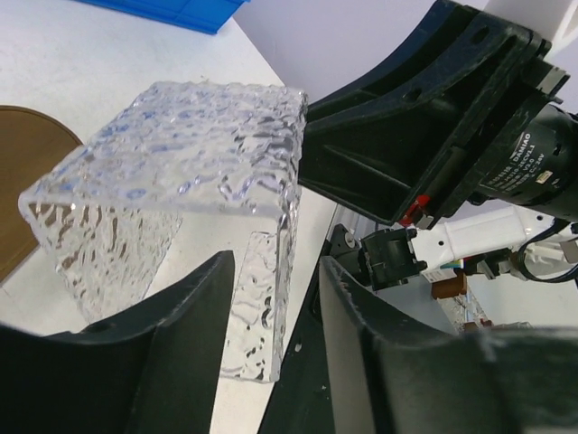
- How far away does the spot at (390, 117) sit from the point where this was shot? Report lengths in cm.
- 15.8 cm
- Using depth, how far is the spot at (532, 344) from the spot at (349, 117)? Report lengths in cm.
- 14.4 cm
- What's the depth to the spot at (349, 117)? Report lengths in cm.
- 16.4 cm
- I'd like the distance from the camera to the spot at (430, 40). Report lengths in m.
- 0.167 m
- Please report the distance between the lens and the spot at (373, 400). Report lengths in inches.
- 2.3 in
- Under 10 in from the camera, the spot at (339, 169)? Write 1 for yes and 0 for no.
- 1
